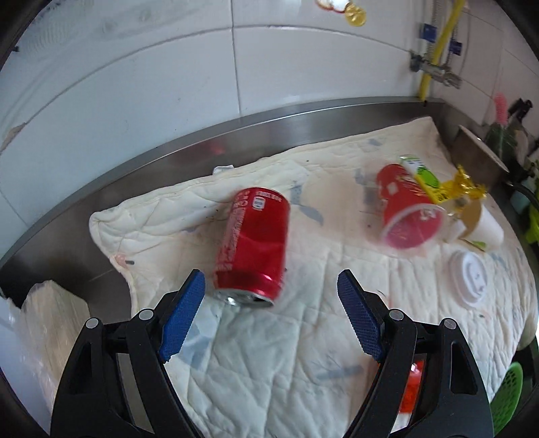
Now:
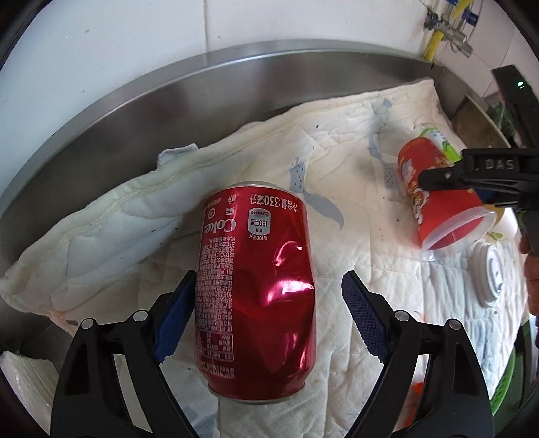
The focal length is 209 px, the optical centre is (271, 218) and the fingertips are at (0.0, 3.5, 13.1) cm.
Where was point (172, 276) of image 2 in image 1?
[208, 241]
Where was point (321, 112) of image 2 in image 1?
[311, 152]
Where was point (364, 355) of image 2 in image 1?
[330, 315]
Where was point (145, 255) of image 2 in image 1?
[196, 222]
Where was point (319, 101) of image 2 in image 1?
[312, 144]
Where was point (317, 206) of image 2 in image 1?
[306, 212]
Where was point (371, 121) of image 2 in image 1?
[359, 157]
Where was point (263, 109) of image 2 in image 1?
[272, 149]
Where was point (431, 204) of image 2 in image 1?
[388, 209]
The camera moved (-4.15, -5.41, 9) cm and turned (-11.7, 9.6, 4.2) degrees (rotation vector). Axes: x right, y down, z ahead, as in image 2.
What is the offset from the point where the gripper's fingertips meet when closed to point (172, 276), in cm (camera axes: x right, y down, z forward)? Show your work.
Same point in image 1: (208, 241)
Lens distortion: noticeable, but triangulation still works here
With the camera's turn undone = (208, 241) rotated by (11.7, -9.6, -4.2) degrees = (168, 204)
Parallax in y = 204 - 276 = -72 px
Pixels from centre = 204 - 218 = -14 px
Depth = (focal length × move down - pixels from centre × move ahead) / parallax = (209 × (-5.41) - (-14) × 9) / (-72) = (-1130.69 - (-126)) / (-72) = -1004.69 / (-72) = 14.0 cm
Right of the camera ≈ -7.5 cm
Down from the camera ≈ 4.3 cm
From the fingertips = (right, down, depth) - fingertips = (-7.5, 4.3, 14.0) - (0.0, 3.5, 13.1) = (-7.5, 0.8, 0.9) cm
If I closed now, would that point be between the fingertips? no
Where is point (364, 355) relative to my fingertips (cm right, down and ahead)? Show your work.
Same point in image 1: (330, 315)
Lens distortion: too large to triangulate
Depth ≈ 12.4 cm
Right of the camera ≈ 7.2 cm
Down from the camera ≈ 10.7 cm
From the fingertips = (right, down, depth) - fingertips = (7.2, 10.7, 12.4) - (0.0, 3.5, 13.1) = (7.2, 7.2, -0.7) cm
If I closed now, would that point be between the fingertips? no
